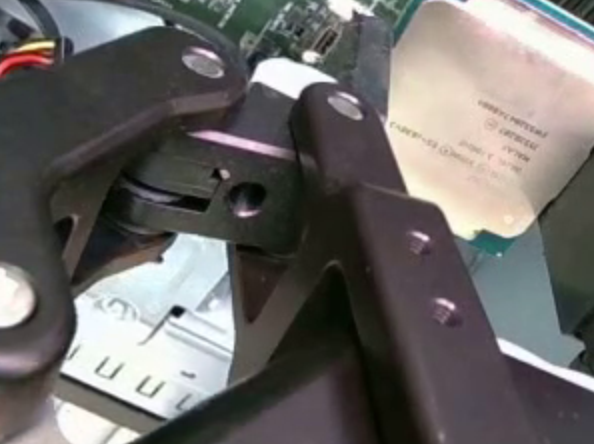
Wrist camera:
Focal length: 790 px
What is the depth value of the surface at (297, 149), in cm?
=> Approximately 10.7 cm
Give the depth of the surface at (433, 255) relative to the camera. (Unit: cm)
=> Approximately 8.5 cm
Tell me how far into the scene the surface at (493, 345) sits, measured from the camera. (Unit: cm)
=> Approximately 7.7 cm
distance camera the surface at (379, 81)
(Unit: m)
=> Approximately 0.125 m
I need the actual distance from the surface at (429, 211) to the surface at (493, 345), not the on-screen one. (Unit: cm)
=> Approximately 2.0 cm
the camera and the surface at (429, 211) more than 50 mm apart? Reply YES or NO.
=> YES
